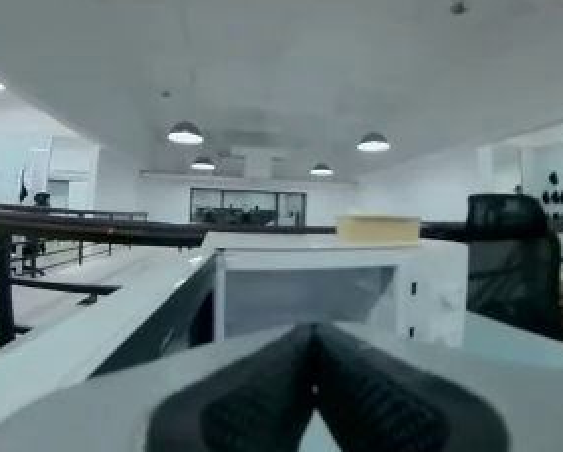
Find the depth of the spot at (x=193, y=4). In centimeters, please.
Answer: It's about 274.0 centimeters away.
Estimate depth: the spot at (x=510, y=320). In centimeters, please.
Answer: Maybe 99.5 centimeters.
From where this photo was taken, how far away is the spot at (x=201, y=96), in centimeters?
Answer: About 455.3 centimeters.
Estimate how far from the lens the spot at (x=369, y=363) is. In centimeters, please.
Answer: Roughly 8.4 centimeters.
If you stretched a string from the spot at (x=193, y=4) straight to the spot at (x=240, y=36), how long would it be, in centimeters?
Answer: Roughly 73.1 centimeters in a straight line.
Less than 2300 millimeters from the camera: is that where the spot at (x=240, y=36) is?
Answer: Nope
